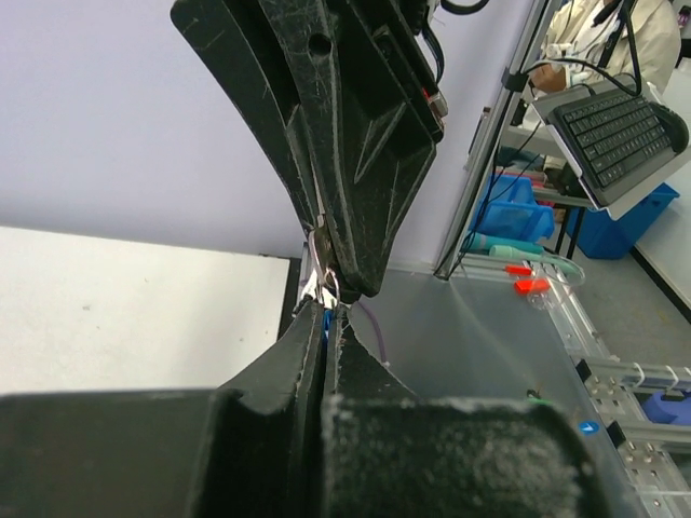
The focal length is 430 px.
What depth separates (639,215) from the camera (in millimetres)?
2332

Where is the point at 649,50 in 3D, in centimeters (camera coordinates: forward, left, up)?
(109.7, -80.0, 55.8)

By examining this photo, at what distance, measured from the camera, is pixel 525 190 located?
1124mm

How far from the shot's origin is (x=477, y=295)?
0.86 m

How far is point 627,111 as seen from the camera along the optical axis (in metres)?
0.66

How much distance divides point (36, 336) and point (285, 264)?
1.388 feet

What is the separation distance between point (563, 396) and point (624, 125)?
43.9 centimetres

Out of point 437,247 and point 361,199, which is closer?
point 361,199

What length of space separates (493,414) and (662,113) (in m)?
0.92

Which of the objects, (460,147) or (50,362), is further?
(460,147)

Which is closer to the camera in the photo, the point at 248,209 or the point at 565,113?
the point at 565,113

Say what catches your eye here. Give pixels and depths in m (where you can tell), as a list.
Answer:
- silvery keyring (321, 278)
- keyboard (621, 130): 0.626 m
- blue bin (517, 208): 1.032 m

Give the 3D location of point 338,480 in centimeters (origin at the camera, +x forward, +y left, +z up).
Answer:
(3.0, 0.0, -1.5)

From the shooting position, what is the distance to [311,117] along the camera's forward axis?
0.448ft

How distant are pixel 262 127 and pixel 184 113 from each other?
2.139 ft

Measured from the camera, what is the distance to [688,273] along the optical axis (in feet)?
7.27

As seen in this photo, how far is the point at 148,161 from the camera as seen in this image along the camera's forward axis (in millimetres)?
772

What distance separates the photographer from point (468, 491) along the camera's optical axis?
29mm
